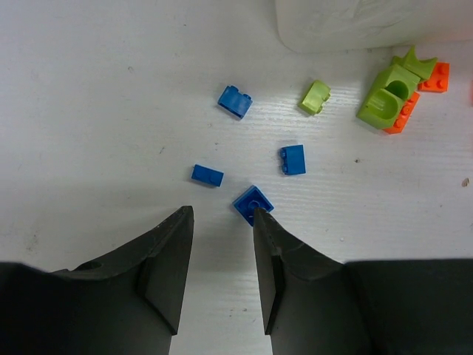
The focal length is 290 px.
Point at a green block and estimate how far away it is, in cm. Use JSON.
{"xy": [423, 68], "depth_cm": 15.0}
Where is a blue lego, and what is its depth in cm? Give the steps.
Pixel: (253, 199)
Endpoints: (241, 214), (264, 196)
Apparent size = sqrt((264 - 241)^2 + (214 - 196)^2) = 29 px
Real size ≈ 1.5 cm
Distance = focal length * real size / apparent size = 290 * 1.5 / 29 = 15.0 cm
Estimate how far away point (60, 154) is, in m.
0.151
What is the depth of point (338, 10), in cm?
10.7
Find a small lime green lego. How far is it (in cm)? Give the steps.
Pixel: (318, 94)
Endpoints: (306, 112), (325, 84)
Apparent size = sqrt((325 - 306)^2 + (112 - 84)^2) = 34 px
Real size ≈ 1.7 cm
Distance = focal length * real size / apparent size = 290 * 1.7 / 34 = 14.5 cm
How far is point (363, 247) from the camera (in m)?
0.170
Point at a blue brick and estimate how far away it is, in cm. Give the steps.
Pixel: (202, 174)
Endpoints: (193, 171), (221, 180)
Apparent size = sqrt((221 - 193)^2 + (180 - 171)^2) = 29 px
Real size ≈ 1.5 cm
Distance = focal length * real size / apparent size = 290 * 1.5 / 29 = 15.0 cm
